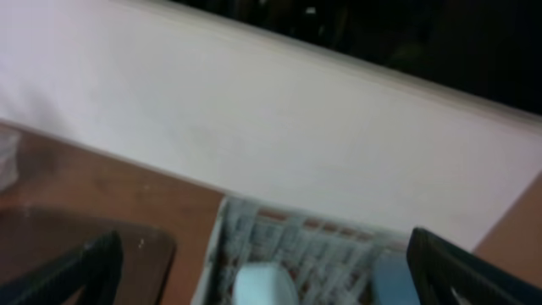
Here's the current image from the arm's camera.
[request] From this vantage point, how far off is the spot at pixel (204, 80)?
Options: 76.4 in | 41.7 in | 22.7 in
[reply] 22.7 in
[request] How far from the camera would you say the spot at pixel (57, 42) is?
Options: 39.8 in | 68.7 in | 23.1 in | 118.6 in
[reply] 23.1 in
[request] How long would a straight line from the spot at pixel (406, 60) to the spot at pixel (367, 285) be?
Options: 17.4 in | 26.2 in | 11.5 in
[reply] 17.4 in
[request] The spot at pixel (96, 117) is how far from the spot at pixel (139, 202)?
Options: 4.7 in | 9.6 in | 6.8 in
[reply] 9.6 in
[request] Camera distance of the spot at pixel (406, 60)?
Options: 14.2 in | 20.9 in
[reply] 20.9 in
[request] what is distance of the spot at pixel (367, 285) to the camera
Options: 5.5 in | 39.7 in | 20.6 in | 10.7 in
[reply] 20.6 in
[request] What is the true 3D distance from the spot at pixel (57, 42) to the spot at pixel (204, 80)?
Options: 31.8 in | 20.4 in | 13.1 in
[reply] 13.1 in
